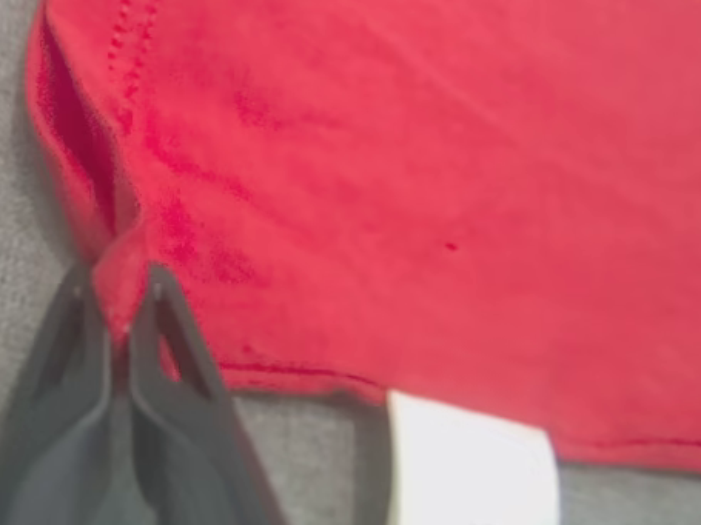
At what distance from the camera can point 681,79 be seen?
7.41 inches

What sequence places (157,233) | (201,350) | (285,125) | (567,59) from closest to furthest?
(201,350) → (157,233) → (285,125) → (567,59)

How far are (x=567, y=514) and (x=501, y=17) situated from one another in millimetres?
95

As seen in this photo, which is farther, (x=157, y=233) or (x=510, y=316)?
(x=510, y=316)

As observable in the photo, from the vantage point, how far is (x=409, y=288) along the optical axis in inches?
4.87

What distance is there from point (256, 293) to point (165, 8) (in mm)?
51

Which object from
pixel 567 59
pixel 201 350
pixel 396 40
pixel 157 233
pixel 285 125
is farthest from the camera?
pixel 567 59

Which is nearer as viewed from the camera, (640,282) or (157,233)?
(157,233)

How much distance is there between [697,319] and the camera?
0.508 feet

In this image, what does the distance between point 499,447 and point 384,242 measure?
0.033m

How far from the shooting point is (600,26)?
0.603 feet

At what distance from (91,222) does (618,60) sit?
0.417 feet

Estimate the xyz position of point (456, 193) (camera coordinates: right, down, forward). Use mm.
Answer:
(17, -12, 137)

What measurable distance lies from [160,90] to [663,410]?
9.5 cm

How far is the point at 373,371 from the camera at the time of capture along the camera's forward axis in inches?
4.49

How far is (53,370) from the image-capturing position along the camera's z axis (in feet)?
0.257

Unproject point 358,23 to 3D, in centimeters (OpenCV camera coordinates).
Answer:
(0.2, -4.4, 14.2)

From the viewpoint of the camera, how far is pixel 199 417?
7.6 centimetres

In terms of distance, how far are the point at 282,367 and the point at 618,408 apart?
0.189 ft

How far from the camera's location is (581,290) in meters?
0.142

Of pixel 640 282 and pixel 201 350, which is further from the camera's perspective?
pixel 640 282

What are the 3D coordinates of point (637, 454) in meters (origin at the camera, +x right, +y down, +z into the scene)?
(0.042, 0.029, 0.135)

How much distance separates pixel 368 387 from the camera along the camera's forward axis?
0.113 m
